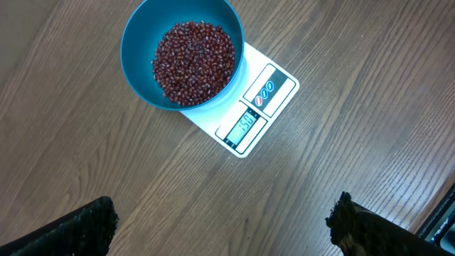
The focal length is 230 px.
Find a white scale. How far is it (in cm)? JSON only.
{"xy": [236, 118], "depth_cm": 36.5}
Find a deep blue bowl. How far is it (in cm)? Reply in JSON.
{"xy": [157, 14], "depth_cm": 33.3}
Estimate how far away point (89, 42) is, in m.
0.436
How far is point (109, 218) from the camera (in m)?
0.093
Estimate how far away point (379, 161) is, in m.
0.347
